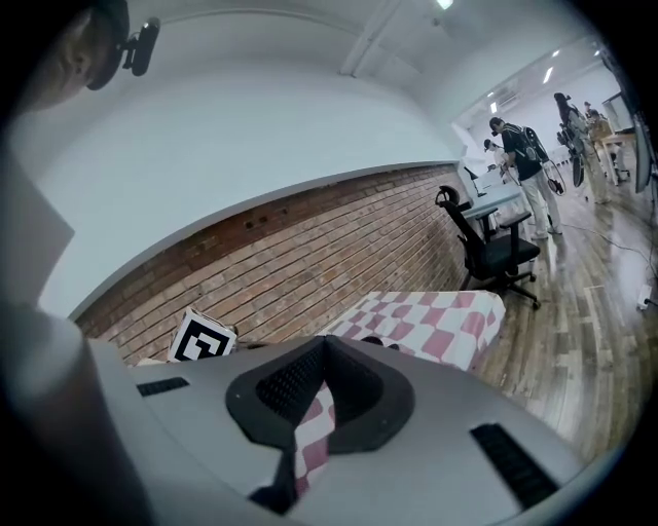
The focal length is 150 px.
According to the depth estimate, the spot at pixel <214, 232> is 61.7 centimeters from the camera.
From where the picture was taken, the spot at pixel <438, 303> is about 45.3 centimeters away.
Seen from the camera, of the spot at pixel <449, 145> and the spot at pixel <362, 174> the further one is the spot at pixel <449, 145>.
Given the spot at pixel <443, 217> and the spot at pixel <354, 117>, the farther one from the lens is the spot at pixel <443, 217>.
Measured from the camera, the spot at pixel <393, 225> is 105.3 centimeters away.
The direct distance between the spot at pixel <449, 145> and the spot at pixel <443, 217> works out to 164.4 centimeters.
